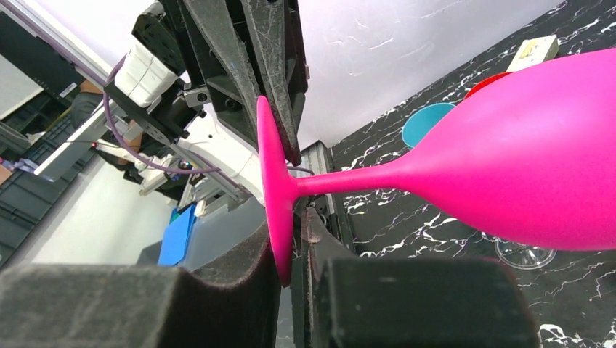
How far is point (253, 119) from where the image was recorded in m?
0.146

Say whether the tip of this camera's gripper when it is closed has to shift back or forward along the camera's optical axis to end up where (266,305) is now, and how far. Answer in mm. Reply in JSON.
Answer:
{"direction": "back", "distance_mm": 59}

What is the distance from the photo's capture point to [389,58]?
75.2cm

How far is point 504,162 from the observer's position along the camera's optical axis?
0.106m

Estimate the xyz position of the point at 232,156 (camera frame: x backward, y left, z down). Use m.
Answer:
(-0.536, 0.130, -0.036)

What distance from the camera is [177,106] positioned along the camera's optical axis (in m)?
0.501

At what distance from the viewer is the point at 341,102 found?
2.676 feet

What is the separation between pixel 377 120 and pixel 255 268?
0.768 meters

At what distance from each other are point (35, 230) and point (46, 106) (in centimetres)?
140.7

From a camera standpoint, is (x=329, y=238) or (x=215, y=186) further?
(x=215, y=186)

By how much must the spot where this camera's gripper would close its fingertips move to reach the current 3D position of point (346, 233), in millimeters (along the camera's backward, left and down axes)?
(-470, -83, 92)

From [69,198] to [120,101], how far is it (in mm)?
2323

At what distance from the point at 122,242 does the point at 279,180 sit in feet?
9.023

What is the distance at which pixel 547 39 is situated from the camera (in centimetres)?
57.4

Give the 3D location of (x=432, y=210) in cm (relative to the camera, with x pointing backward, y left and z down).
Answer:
(-53.7, -21.2, 5.7)

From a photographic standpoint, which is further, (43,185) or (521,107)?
(43,185)

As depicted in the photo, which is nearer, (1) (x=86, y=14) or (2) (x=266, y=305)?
(2) (x=266, y=305)

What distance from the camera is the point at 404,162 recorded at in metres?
0.126

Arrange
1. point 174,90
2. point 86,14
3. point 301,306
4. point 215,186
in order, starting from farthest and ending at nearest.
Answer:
point 215,186 → point 86,14 → point 301,306 → point 174,90

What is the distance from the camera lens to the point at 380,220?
0.592 m

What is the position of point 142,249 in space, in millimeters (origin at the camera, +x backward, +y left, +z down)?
(-2507, 1335, 576)

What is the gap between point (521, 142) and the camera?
0.338ft

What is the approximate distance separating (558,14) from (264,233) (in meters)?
0.848

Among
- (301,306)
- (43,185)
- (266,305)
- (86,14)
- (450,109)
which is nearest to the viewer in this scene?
(266,305)

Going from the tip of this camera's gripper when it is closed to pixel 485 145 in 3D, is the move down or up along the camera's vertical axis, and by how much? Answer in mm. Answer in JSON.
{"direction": "up", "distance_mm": 29}

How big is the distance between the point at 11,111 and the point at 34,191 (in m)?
0.966

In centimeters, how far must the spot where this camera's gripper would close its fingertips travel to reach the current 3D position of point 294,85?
8.8
